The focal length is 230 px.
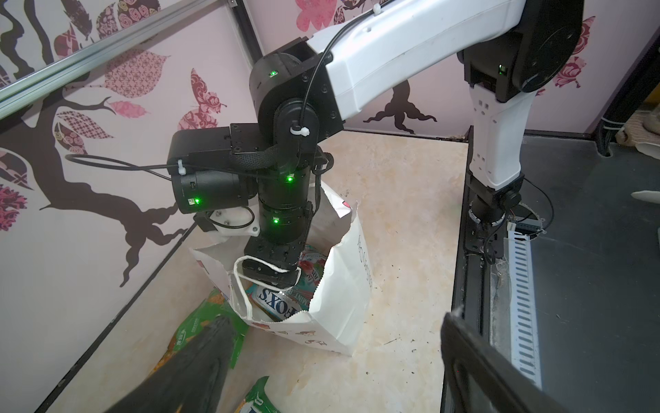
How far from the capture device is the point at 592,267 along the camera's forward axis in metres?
0.427

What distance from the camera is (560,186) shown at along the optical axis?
0.539 meters

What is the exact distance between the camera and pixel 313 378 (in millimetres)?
412

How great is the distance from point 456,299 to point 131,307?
75.9 cm

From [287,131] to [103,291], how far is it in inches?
27.52

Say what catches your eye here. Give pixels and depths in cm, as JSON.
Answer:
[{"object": "teal packet", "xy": [282, 299], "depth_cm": 42.6}]

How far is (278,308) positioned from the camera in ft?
1.384

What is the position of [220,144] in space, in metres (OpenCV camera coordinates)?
(-0.099, -0.043, 0.202)

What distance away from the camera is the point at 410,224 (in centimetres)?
56.0

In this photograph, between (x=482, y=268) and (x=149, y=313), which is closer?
(x=482, y=268)

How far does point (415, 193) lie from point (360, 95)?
464 millimetres

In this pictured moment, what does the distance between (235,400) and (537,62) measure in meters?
0.629

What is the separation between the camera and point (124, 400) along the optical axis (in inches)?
2.37

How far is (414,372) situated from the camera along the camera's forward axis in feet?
1.278

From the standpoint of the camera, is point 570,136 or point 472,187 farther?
point 570,136

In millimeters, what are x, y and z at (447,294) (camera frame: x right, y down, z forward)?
(225, 178, 452)

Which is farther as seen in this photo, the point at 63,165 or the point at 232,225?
the point at 63,165

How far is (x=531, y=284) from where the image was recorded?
1.412 ft
